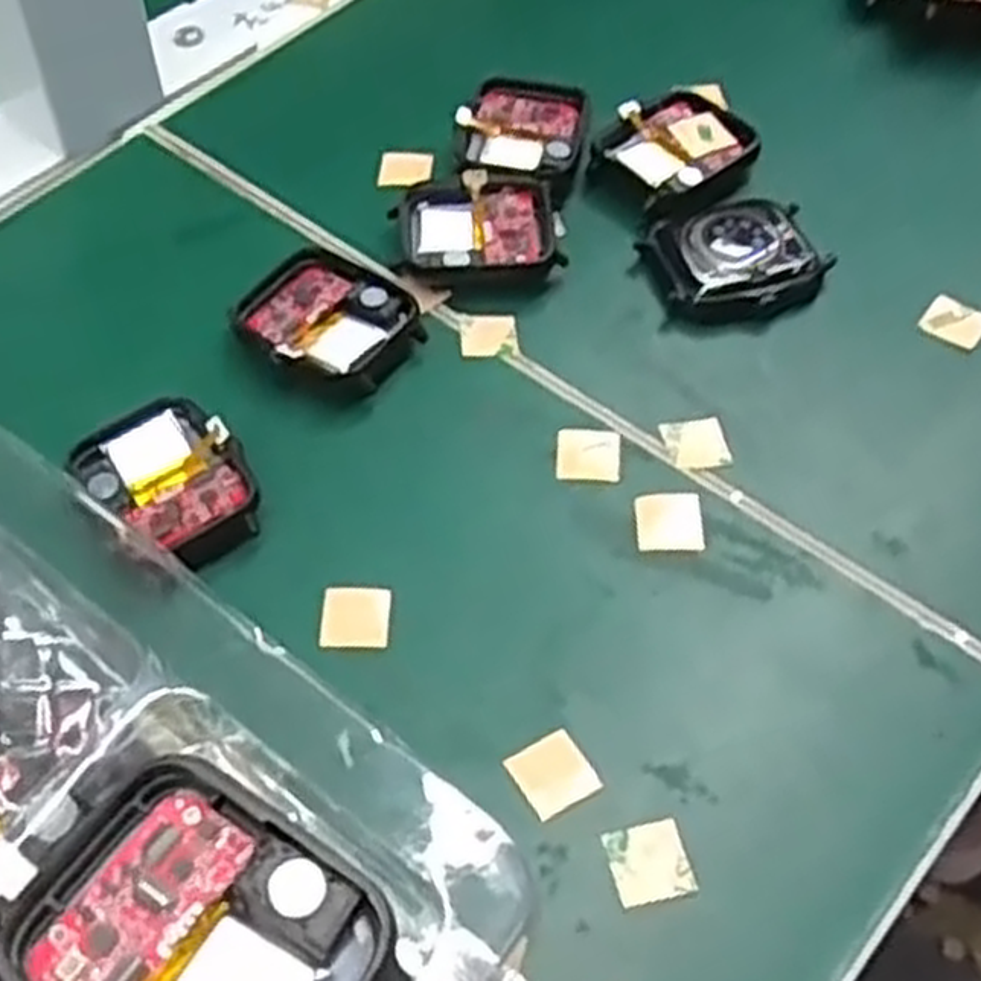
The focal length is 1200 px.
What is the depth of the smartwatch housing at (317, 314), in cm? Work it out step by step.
Edges: (274, 268), (384, 380)
True span: about 4.2 cm
Span in the image = sqrt((384 - 274)^2 + (380 - 268)^2) = 157 px
Distance from the camera = focal length * true span / span in the image = 1200 * 4.2 / 157 = 32.1 cm
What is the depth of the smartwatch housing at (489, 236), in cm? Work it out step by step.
Edges: (389, 218), (557, 214)
True span: about 4.8 cm
Span in the image = sqrt((557 - 389)^2 + (218 - 214)^2) = 168 px
Distance from the camera = focal length * true span / span in the image = 1200 * 4.8 / 168 = 34.3 cm
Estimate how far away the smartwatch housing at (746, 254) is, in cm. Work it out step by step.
Edges: (639, 258), (835, 258)
True span: about 5.4 cm
Span in the image = 835 - 639 = 196 px
Distance from the camera = focal length * true span / span in the image = 1200 * 5.4 / 196 = 33.1 cm
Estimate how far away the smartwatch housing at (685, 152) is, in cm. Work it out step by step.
Edges: (618, 106), (732, 192)
True span: about 4.3 cm
Span in the image = sqrt((732 - 618)^2 + (192 - 106)^2) = 143 px
Distance from the camera = focal length * true span / span in the image = 1200 * 4.3 / 143 = 36.1 cm
